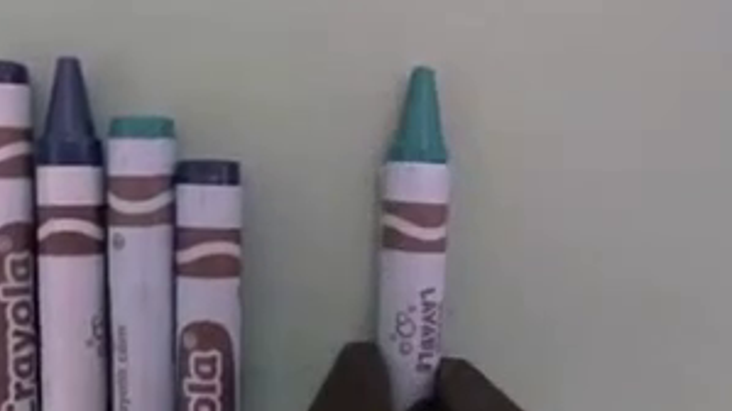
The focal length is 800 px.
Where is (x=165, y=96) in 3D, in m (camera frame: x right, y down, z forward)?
(-0.025, -0.014, 0.100)

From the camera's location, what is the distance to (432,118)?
0.331 ft

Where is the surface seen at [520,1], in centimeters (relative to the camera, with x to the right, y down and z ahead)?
(2.0, -2.6, 10.6)

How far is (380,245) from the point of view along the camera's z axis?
0.338ft

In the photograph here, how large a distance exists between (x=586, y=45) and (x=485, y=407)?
0.05 m

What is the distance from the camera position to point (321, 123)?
102mm

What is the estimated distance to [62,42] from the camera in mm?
98

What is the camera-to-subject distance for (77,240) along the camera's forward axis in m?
0.10

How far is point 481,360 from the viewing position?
107mm

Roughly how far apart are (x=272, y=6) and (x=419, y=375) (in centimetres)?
5.0

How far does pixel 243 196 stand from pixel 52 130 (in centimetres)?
2.4

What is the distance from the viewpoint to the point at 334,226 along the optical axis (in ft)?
0.34

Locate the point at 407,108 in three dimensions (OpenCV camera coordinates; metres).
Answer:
(0.005, -0.012, 0.102)

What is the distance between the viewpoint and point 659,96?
0.11 meters

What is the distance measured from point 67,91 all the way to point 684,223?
0.08 meters

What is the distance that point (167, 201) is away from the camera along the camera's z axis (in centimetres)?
9.7

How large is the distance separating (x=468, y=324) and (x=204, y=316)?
0.04 meters
